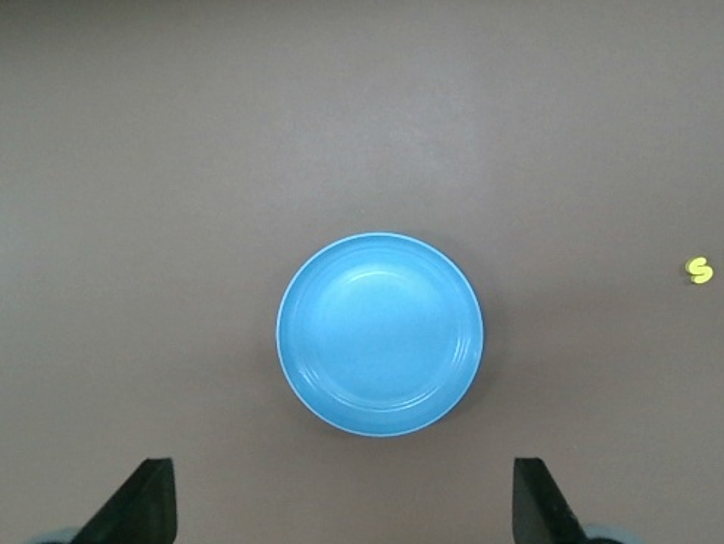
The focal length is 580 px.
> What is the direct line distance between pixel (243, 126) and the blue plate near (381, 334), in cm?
about 24.6 centimeters
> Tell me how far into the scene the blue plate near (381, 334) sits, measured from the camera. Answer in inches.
about 22.4 inches
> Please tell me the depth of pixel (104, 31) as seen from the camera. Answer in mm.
about 569 millimeters
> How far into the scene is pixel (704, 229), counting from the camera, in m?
about 0.543 meters
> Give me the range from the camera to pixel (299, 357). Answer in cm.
about 56.9 centimeters
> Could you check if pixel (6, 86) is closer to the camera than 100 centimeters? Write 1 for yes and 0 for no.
1
